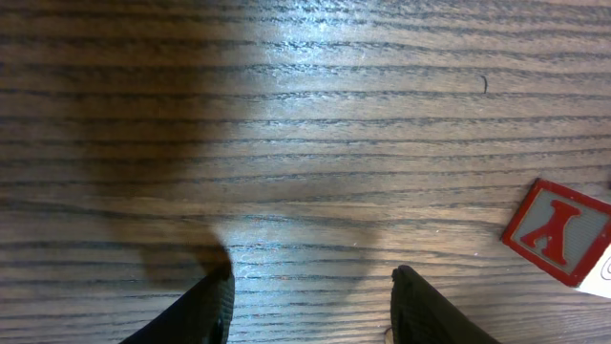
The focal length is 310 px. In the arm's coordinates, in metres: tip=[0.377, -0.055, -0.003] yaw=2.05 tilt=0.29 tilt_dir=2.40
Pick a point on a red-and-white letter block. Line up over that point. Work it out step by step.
Red-and-white letter block: at (557, 233)
Spot straight below the gripper: (297, 266)
Error right in the picture ≈ 0.090 m
Error up in the picture ≈ 0.008 m
Picture right, in the arm's axes = (cos(yaw), sin(yaw)) = (cos(2.05), sin(2.05)) = (-0.461, 0.887)
Picture up, in the arm's axes = (-sin(yaw), cos(yaw)) = (-0.887, -0.461)
Move = error right · picture right + error up · picture up = 0.090 · (-0.461, 0.887) + 0.008 · (-0.887, -0.461) = (-0.049, 0.076) m
New position = tip + move = (0.377, -0.055) + (-0.049, 0.076) = (0.328, 0.021) m
Distance to move = √((-0.049)² + 0.076²) = 0.090 m
Lined up to begin with (within 0.02 m)? 0.090 ≥ 0.02, so no
